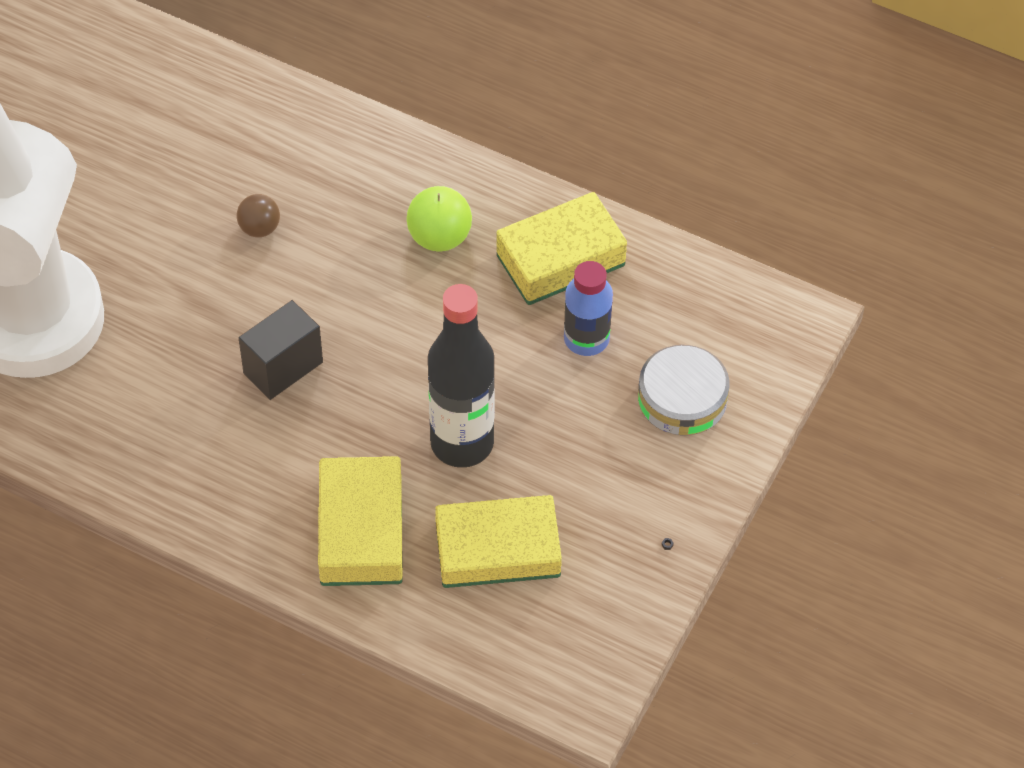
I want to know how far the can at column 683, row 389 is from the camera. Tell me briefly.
About 2.4 m from the camera.
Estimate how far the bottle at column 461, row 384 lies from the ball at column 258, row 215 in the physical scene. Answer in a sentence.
The distance is about 0.3 m.
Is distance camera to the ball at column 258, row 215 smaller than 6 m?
yes
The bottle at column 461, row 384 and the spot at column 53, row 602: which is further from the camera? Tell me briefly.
The spot at column 53, row 602, I'd say.
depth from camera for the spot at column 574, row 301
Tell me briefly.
2.4 m, roughly.
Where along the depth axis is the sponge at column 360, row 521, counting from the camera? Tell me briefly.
Around 2.3 m.
